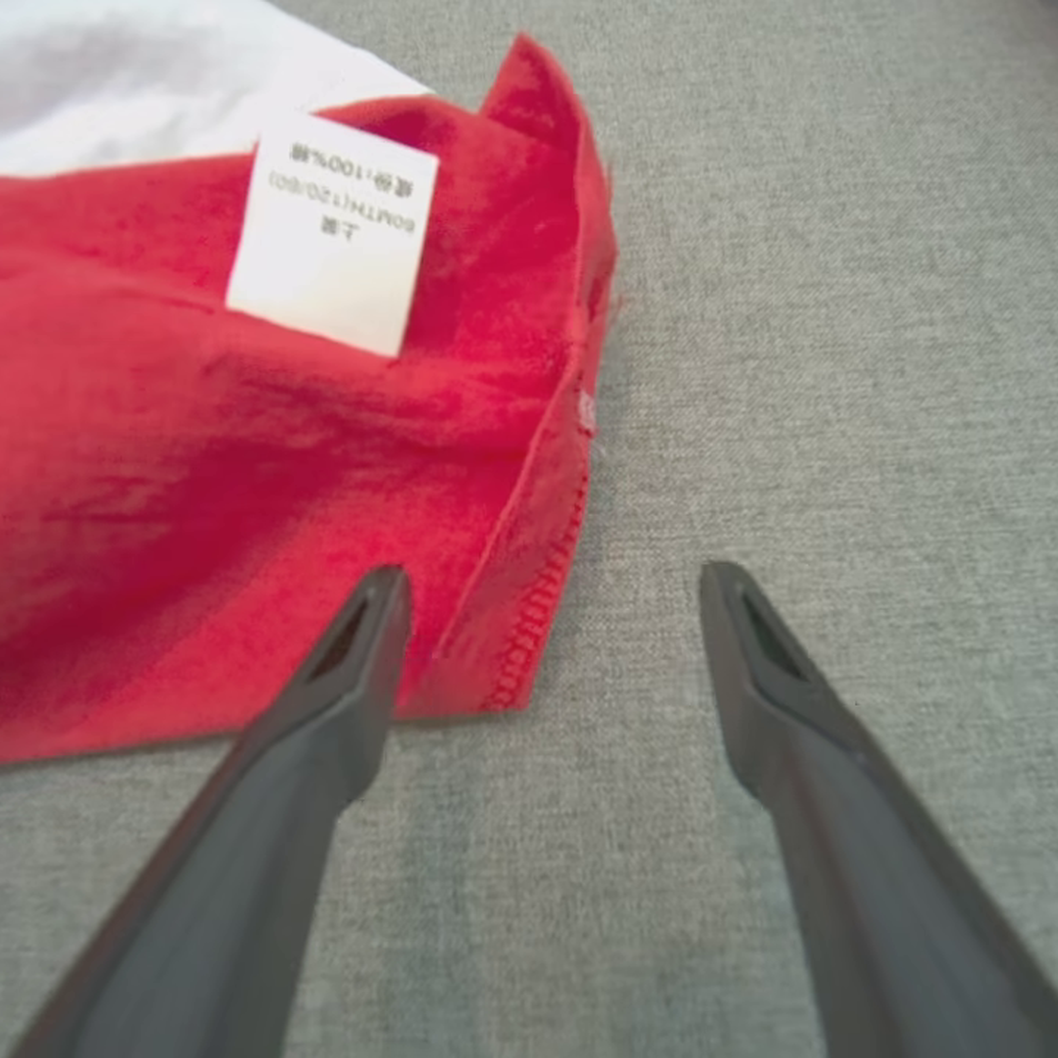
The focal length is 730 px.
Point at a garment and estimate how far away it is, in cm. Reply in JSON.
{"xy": [0, 494], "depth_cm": 9.5}
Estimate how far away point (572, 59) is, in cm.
20.1
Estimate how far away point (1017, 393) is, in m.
0.14
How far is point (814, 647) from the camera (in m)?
0.13
